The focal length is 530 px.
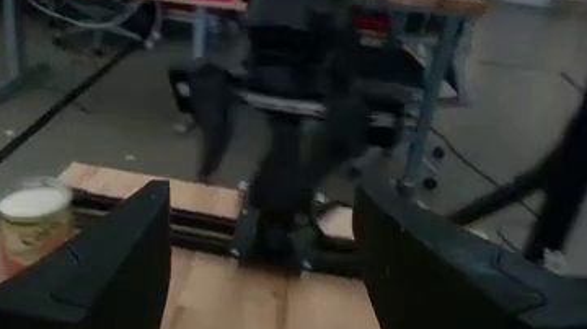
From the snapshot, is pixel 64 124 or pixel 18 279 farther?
pixel 64 124

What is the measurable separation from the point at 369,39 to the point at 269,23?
2.581 metres

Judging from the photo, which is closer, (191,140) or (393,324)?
(393,324)

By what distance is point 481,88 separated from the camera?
4307mm

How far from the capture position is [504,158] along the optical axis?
10.672 feet

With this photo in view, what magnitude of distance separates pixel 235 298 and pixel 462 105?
2.264m

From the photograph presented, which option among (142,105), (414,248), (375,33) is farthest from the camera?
(142,105)

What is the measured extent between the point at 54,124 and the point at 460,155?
2.354 m

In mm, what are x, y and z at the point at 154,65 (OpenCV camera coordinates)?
(-1071, -756, 3911)

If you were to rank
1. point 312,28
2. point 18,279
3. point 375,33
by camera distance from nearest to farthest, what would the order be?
point 18,279, point 312,28, point 375,33

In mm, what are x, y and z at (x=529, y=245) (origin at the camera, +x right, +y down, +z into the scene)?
(324, 110, 792)

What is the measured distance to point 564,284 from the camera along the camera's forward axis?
0.072m

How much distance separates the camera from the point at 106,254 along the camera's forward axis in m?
0.070

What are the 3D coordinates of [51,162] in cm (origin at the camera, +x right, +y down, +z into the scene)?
(-123.7, -0.9, 257.1)

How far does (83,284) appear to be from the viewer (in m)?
0.063

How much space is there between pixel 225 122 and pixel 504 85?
14.608ft

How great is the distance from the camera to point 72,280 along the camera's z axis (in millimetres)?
63

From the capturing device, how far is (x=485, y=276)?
0.073 metres

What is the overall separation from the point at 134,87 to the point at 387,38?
1739 mm

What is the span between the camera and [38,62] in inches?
146.46

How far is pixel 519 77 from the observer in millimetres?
4695

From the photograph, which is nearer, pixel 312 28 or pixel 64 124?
pixel 312 28

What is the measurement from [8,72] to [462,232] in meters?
3.918
